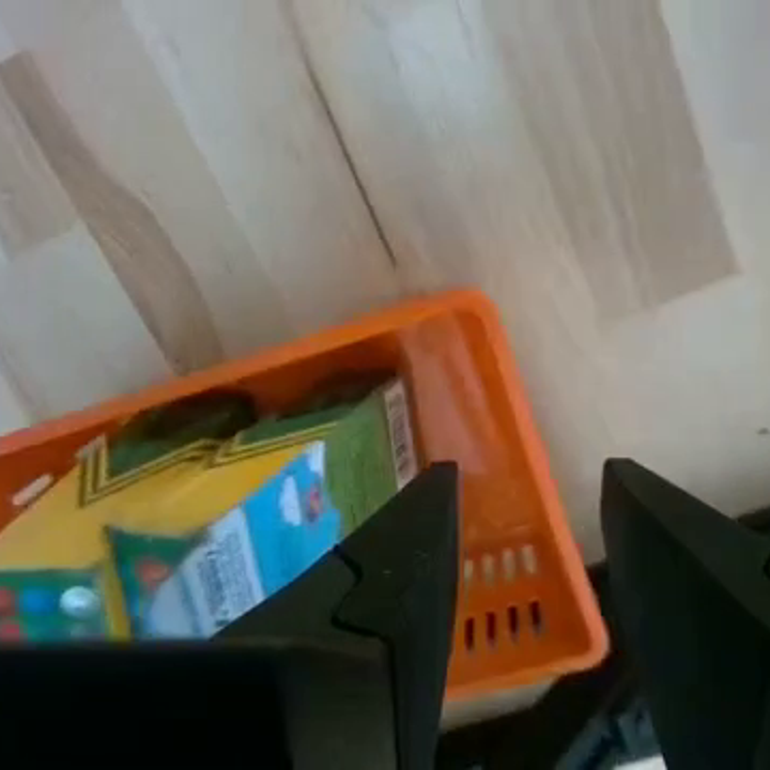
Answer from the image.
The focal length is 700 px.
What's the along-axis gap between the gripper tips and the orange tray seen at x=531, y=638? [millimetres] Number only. 69
